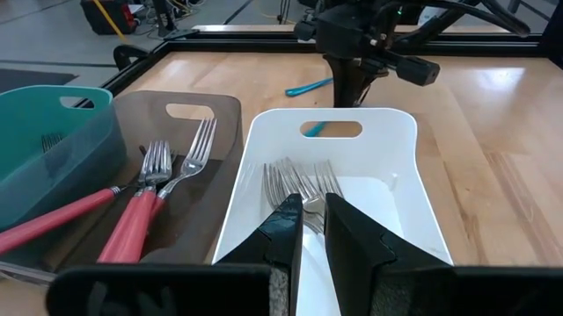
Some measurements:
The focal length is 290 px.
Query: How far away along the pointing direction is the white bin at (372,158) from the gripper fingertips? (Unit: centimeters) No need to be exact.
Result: Roughly 17 centimeters.
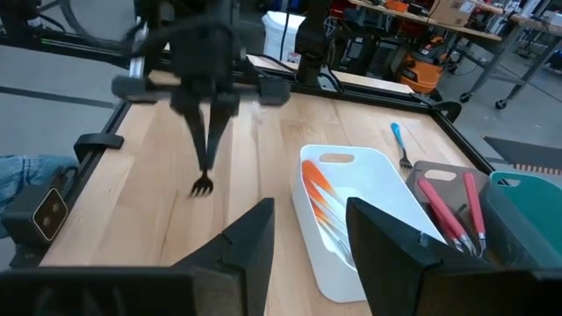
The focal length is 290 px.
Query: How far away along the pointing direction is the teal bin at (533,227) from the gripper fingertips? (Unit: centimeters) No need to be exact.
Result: Roughly 23 centimeters.
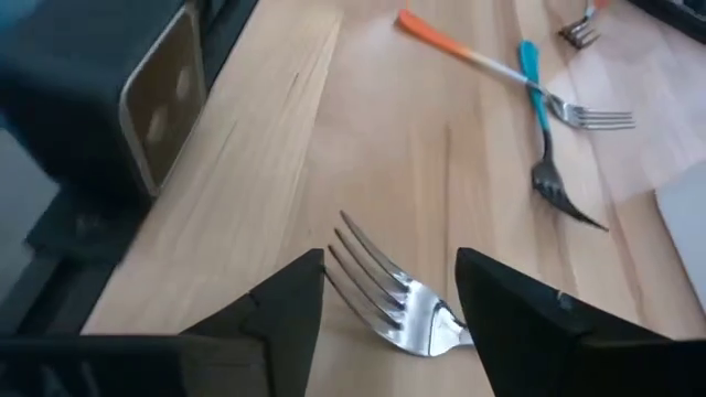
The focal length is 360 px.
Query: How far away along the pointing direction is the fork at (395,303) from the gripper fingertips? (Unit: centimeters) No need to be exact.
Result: Roughly 1 centimeter.
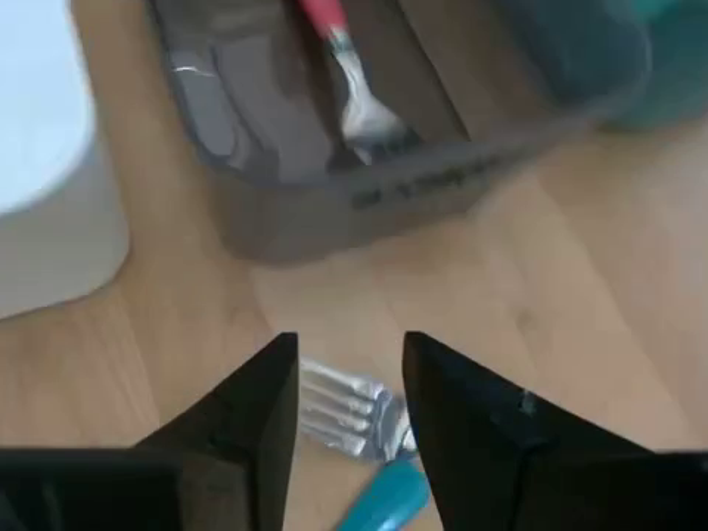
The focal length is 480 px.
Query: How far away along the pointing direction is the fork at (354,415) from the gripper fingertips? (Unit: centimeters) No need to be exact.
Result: Roughly 5 centimeters.
